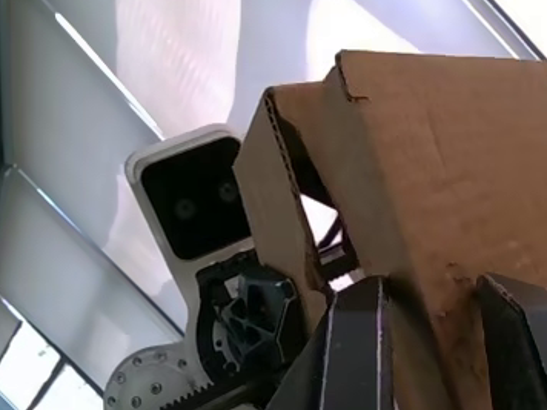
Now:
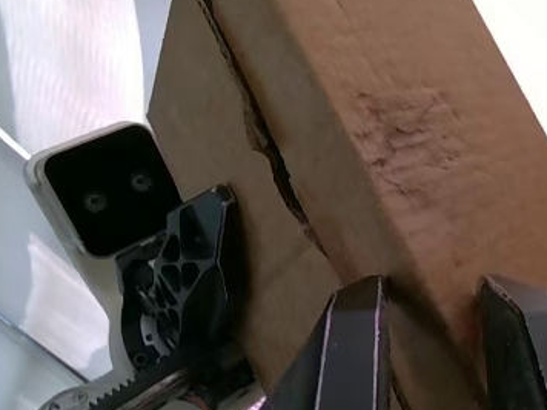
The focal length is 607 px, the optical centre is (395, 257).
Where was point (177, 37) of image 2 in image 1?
moved
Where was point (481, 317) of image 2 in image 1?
on the gripper
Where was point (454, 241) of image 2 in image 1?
moved
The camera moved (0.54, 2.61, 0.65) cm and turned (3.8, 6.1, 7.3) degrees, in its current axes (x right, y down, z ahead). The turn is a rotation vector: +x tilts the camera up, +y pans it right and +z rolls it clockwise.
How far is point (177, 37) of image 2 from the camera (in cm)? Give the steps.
In image 1: it moved, so can't triangulate
Depth ≈ 13.2 cm
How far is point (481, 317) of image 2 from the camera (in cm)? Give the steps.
In image 1: it moves with the camera, so can't triangulate
Depth ≈ 9.8 cm
